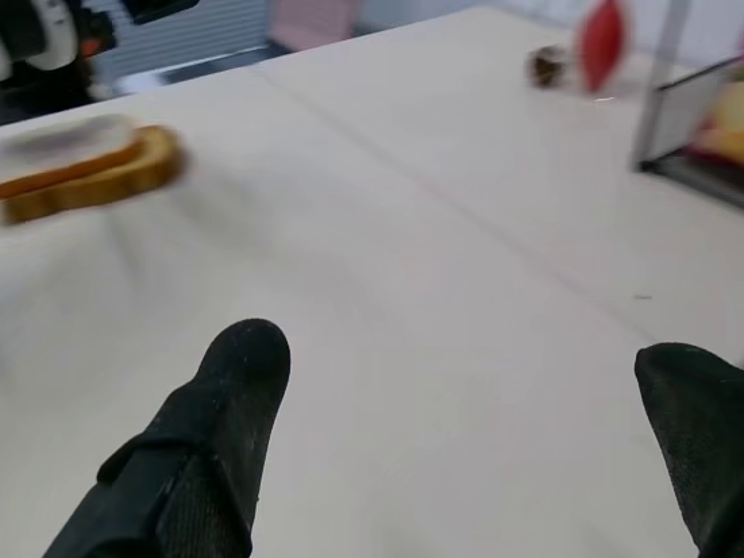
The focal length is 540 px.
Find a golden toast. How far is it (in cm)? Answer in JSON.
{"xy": [112, 169], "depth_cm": 44.7}
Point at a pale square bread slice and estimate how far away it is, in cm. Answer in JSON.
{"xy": [57, 141], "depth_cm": 47.9}
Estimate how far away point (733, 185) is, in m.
0.408
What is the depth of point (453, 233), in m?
0.390
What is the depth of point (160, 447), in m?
0.066
